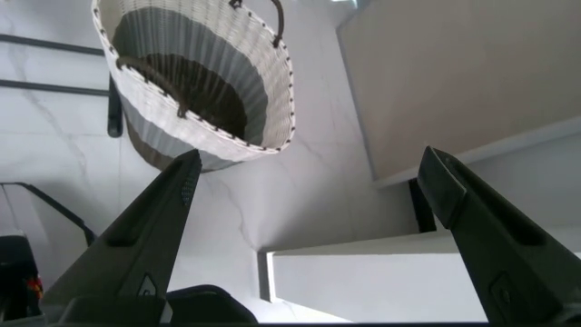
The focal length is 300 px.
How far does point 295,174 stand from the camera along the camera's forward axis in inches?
45.33

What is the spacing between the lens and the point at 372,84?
4.365 feet

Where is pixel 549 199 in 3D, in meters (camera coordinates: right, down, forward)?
(0.754, 0.105, 0.839)

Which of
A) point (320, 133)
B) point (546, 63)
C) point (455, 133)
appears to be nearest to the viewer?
point (546, 63)

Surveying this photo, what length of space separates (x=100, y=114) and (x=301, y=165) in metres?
0.712

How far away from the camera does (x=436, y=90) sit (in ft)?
3.535

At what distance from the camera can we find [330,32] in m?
1.476

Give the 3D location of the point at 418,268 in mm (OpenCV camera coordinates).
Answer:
(185, 151, 420)

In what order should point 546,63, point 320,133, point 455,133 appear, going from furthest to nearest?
point 320,133 → point 455,133 → point 546,63

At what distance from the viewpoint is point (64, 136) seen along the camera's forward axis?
0.853 m

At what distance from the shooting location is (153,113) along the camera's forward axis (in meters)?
0.603

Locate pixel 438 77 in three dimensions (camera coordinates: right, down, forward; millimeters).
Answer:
(547, -313, 1068)

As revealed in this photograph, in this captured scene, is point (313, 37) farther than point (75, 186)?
Yes

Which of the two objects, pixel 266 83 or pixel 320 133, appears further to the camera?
pixel 320 133

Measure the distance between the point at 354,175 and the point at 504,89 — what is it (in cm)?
61.0

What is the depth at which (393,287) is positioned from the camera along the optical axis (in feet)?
1.512

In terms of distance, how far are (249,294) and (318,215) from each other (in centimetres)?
38.4

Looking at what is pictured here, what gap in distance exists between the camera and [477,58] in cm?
95.7

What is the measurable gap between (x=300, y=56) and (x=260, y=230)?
2.619ft

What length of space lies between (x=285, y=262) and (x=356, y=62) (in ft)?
3.359

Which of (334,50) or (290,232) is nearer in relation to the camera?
(290,232)

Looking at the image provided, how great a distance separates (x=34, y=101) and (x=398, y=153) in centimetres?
126.0

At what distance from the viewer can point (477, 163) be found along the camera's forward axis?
984mm
